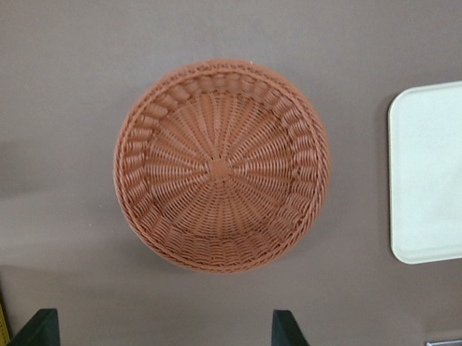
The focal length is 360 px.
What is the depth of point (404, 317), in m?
0.59
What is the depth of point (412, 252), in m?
0.56
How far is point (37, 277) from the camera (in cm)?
59.1
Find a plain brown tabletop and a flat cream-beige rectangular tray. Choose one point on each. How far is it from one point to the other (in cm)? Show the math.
Plain brown tabletop: pixel (35, 82), depth ≈ 52.1 cm
Flat cream-beige rectangular tray: pixel (440, 170), depth ≈ 53.5 cm
Offset in the image plane ≈ 60.9 cm
Depth offset = 53.5 − 52.1 = 1.4 cm
Straight-line distance = √(offset in the image plane² + depth offset²) = √(60.9² + 1.4²) = 60.9 cm
